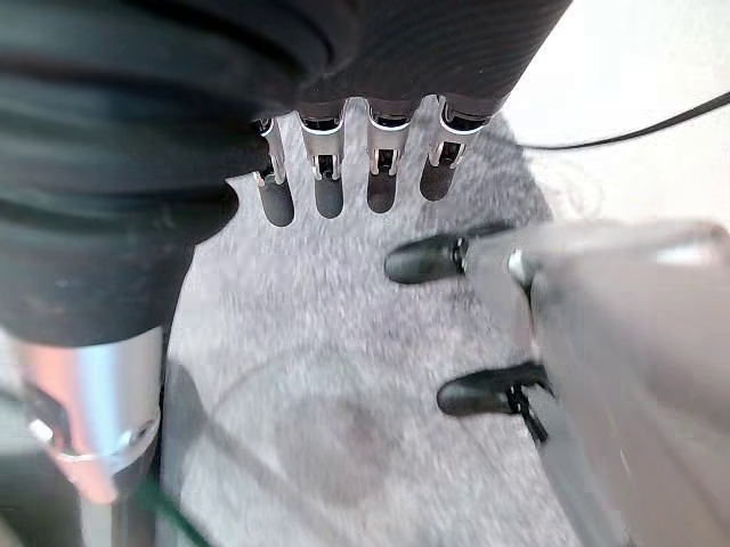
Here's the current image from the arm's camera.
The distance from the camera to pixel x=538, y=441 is 43 centimetres.
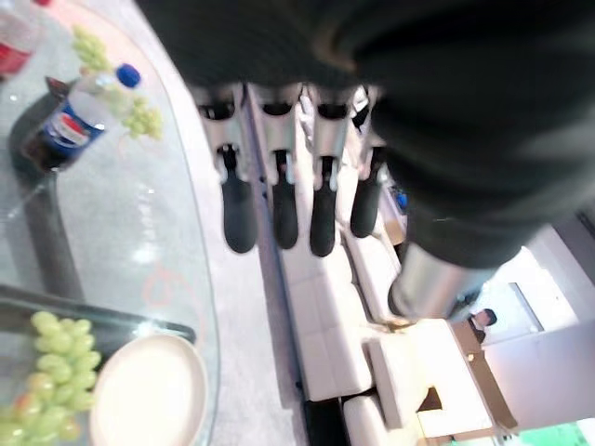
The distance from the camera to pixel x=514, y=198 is 7 centimetres.
